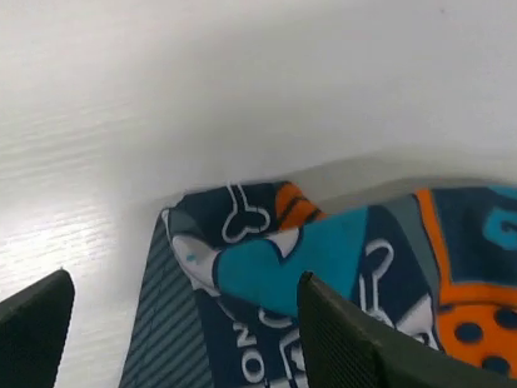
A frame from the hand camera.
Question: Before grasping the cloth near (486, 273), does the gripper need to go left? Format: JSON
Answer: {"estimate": false}

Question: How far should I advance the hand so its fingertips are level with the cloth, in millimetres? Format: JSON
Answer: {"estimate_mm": 44}

